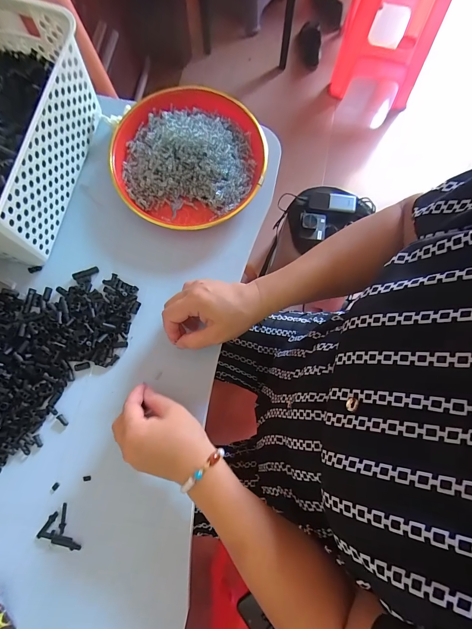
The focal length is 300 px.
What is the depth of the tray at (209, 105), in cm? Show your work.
Edges: (109, 158), (267, 158)
Actual size: about 23.2 cm
Size in pixels = 267 - 109 = 158 px
Distance from the camera = focal length * actual size / size in pixels = 300 * 23.2 / 158 = 44.1 cm
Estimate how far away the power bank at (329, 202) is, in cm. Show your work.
Edges: (308, 199), (357, 201)
Actual size: about 13.9 cm
Size in pixels = sqrt((357 - 308)^2 + (201 - 199)^2) = 49 px
Distance from the camera = focal length * actual size / size in pixels = 300 * 13.9 / 49 = 85.1 cm
